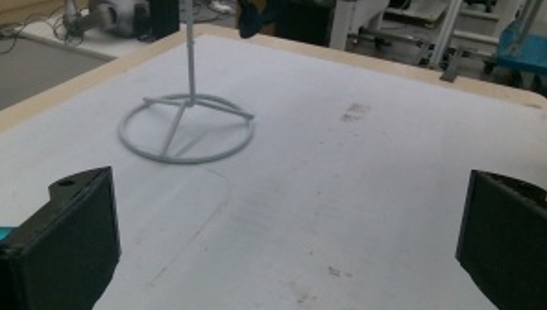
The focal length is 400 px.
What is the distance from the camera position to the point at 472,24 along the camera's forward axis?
3120 millimetres

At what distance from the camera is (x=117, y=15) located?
2.213 m

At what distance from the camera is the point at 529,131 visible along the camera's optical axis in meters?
0.473

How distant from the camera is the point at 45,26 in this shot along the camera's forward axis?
7.855 feet

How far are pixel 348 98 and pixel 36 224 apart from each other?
46.5 centimetres

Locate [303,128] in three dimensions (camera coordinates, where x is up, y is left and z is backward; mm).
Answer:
(28, -32, -433)

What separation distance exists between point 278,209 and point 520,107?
0.381 metres

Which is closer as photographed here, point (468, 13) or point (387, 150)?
point (387, 150)

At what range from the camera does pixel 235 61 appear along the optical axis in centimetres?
57.1

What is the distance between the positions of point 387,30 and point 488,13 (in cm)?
109.9

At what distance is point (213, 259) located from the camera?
10.71 inches

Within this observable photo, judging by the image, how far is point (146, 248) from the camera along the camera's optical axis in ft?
0.901

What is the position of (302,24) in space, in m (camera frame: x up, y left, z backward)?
(0.700, -0.151, -2.195)

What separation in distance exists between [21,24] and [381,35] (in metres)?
2.261

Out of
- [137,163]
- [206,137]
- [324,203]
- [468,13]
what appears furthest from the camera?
[468,13]

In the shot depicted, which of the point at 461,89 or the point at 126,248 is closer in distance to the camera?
the point at 126,248

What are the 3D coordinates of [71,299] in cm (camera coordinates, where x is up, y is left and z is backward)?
(-2.5, 3.5, -6.6)

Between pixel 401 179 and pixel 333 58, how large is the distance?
31.8 centimetres

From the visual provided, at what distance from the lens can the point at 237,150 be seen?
1.256 ft

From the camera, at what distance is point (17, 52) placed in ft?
6.934

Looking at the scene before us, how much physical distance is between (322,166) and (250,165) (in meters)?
0.067

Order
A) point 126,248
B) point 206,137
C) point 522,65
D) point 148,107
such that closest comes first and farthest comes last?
point 126,248 < point 206,137 < point 148,107 < point 522,65

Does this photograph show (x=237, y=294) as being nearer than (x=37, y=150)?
Yes
